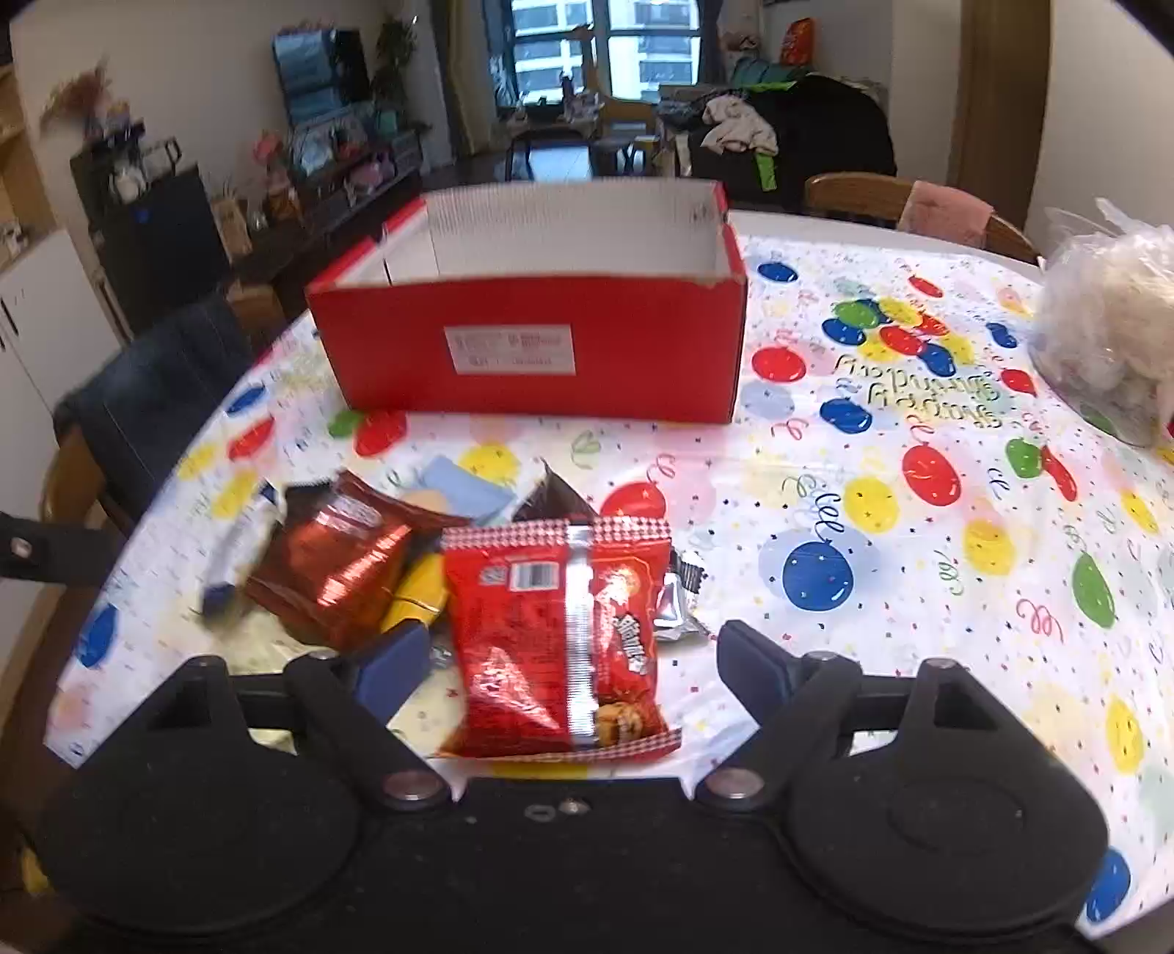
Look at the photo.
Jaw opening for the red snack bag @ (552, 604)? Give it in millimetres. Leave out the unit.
82
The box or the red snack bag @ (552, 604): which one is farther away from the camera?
box
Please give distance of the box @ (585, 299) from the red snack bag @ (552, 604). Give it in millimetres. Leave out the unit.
171
